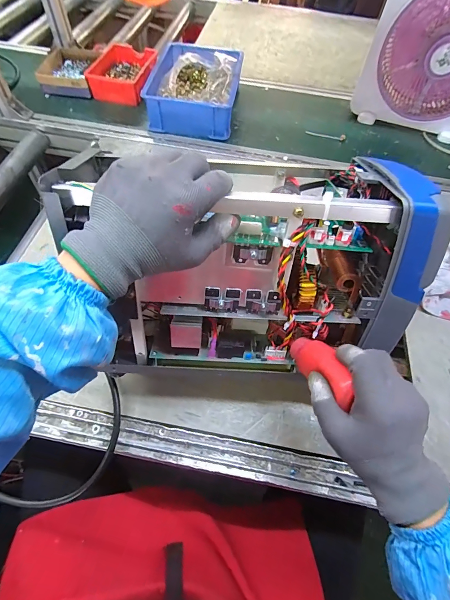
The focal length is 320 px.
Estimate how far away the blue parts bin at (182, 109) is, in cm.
80.8
